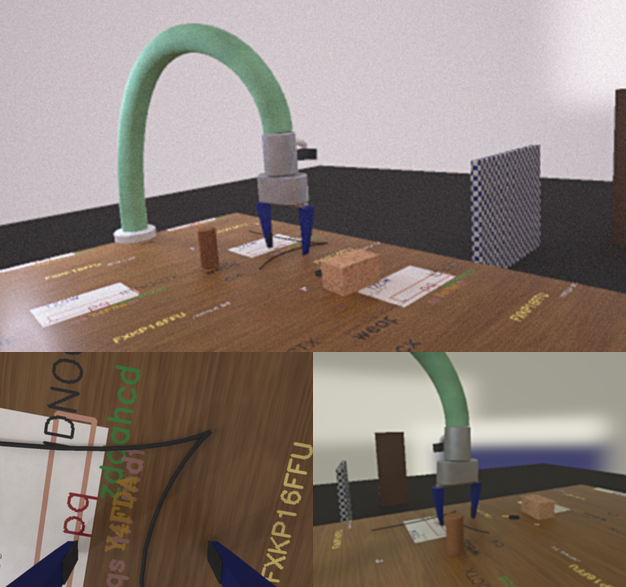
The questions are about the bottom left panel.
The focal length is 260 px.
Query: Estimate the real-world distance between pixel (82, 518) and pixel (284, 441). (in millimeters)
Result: 136 millimeters
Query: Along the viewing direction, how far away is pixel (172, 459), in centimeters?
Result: 16.5 centimeters
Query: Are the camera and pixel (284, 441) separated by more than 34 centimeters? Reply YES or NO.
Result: NO
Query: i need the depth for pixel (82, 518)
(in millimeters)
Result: 169 millimeters
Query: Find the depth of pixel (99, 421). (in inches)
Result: 6.4 inches
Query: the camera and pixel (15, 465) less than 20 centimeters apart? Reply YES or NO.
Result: YES
